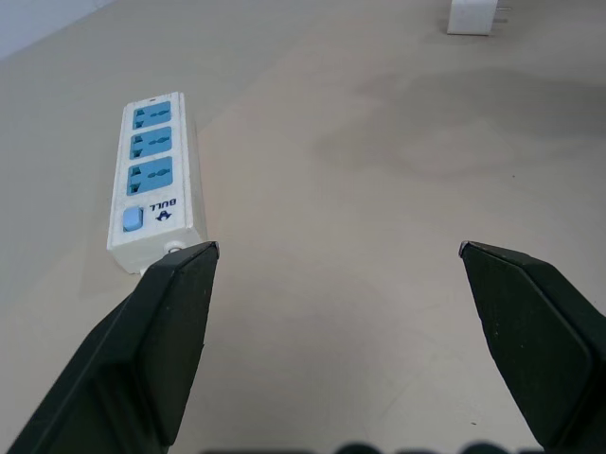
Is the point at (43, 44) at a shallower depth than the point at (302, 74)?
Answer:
no
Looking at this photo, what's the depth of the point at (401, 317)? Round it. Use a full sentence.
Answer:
The camera is separated from the point at (401, 317) by 22 cm.
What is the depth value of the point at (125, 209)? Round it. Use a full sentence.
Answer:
The scene depth at the point at (125, 209) is 24 cm.
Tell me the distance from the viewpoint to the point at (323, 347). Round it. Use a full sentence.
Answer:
The point at (323, 347) sits 21 cm from the camera.
